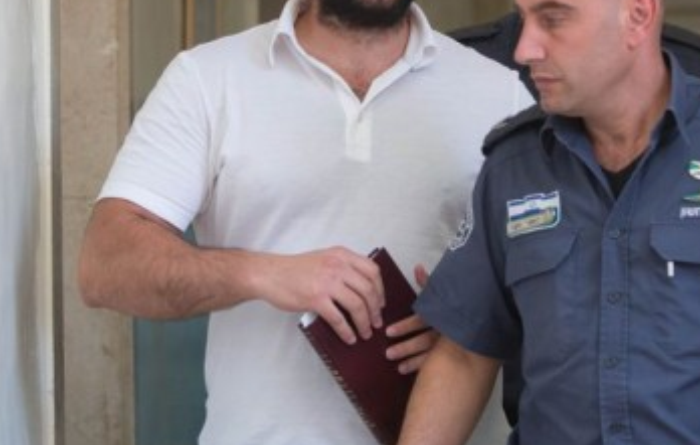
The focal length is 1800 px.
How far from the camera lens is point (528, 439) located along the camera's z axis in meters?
2.57

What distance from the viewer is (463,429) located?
8.85 ft

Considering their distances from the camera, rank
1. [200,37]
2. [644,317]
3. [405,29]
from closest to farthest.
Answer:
[644,317]
[405,29]
[200,37]

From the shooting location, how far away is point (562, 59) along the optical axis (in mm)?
2531

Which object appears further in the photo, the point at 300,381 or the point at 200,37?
the point at 200,37

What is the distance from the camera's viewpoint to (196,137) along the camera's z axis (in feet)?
9.08

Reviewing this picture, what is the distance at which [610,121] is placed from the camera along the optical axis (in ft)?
8.42

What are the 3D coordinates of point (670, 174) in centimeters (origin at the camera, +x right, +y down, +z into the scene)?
(45, -7, 251)

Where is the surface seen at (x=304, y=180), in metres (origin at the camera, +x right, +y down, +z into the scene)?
(-0.07, -0.07, 2.78)

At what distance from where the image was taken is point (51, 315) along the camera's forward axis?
3.09m

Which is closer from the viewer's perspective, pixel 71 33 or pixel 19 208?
pixel 19 208

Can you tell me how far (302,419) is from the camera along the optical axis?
9.03 ft

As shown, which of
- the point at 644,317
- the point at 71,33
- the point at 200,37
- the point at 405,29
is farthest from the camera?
the point at 200,37

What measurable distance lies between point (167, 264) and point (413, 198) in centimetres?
42

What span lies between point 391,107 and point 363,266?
377 mm

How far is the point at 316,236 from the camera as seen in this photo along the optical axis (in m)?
2.78

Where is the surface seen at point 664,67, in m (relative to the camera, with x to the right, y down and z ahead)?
(0.46, -0.23, 2.62)

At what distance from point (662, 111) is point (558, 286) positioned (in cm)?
30

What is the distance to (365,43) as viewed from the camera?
9.40 feet

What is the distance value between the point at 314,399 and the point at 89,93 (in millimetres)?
1579

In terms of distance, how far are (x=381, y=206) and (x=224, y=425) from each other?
1.37 feet

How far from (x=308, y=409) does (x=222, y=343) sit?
19 cm

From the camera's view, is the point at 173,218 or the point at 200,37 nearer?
the point at 173,218
